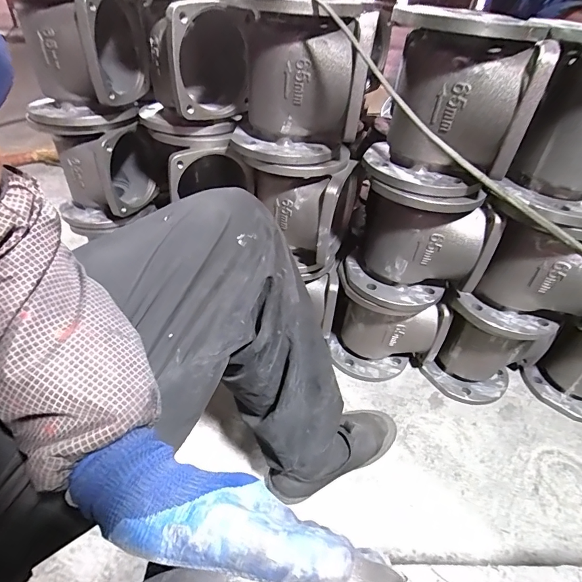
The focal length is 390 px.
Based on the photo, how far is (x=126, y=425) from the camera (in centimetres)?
21.8

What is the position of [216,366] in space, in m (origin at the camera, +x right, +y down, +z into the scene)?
(-0.066, 0.066, 0.339)

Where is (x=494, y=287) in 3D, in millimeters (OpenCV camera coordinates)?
(325, -6, 614)

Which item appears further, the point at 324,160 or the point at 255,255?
the point at 324,160

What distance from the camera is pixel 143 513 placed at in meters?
0.20

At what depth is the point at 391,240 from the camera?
0.60 metres

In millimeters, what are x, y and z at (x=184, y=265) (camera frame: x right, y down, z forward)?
(-87, -21, 313)

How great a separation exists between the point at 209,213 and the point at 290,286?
106 millimetres

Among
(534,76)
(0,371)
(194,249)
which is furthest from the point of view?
(534,76)

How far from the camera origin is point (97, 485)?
0.22 metres

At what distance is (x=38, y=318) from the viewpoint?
0.800 ft

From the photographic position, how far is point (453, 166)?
52.8 centimetres

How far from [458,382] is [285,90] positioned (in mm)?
610

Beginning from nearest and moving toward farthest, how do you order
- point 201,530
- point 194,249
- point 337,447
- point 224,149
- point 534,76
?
point 201,530 → point 194,249 → point 534,76 → point 337,447 → point 224,149

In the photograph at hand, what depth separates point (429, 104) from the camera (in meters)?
0.48

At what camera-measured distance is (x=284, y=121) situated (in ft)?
1.84

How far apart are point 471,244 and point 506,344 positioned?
0.22 meters

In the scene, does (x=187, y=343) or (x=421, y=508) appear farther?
(x=421, y=508)

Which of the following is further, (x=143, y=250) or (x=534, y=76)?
(x=534, y=76)

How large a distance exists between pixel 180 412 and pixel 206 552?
160 mm

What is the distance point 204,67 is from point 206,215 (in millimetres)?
443

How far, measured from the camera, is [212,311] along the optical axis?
1.081ft

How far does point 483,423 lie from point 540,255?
33.6 centimetres
